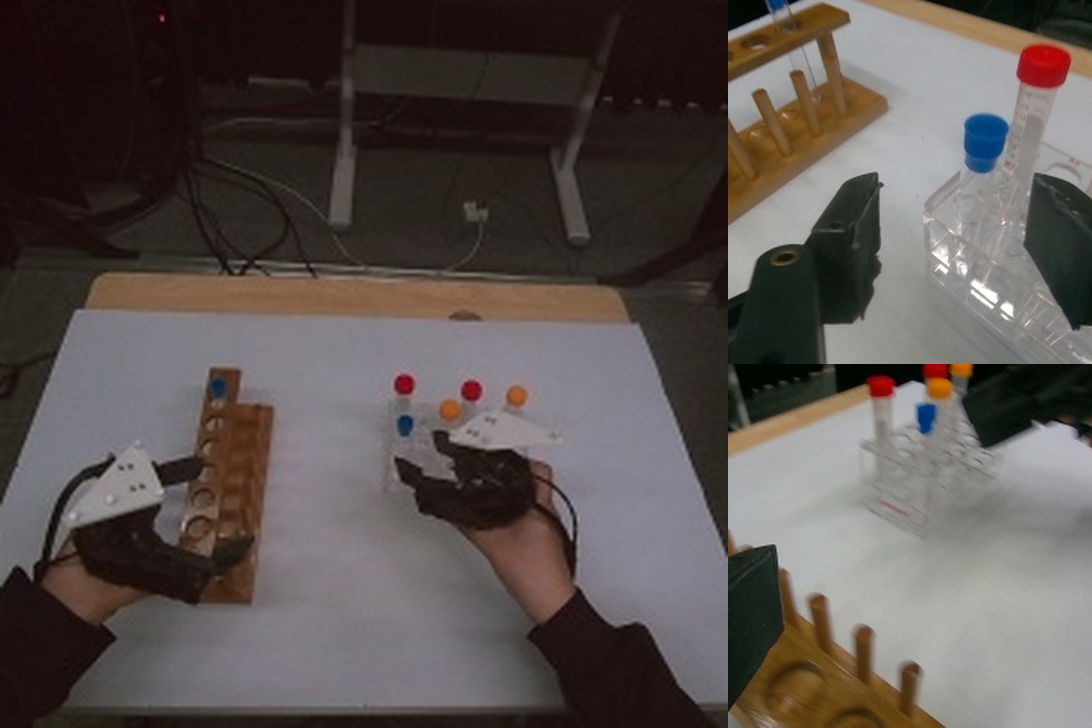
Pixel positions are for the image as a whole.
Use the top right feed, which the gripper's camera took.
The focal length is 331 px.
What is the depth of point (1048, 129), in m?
0.294
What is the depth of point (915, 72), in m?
0.361
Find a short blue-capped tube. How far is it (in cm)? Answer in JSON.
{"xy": [983, 152], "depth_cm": 12.3}
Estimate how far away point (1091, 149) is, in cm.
27.6
